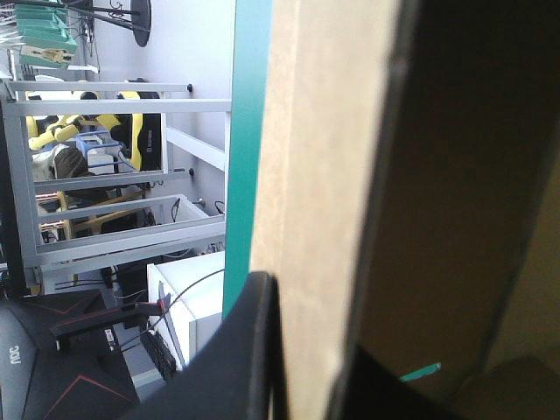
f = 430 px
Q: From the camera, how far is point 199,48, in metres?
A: 2.20 m
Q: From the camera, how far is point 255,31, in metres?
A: 0.52 m
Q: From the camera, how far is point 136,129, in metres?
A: 2.63 m
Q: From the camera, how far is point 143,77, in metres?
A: 2.96 m
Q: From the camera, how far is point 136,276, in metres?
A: 2.00 m
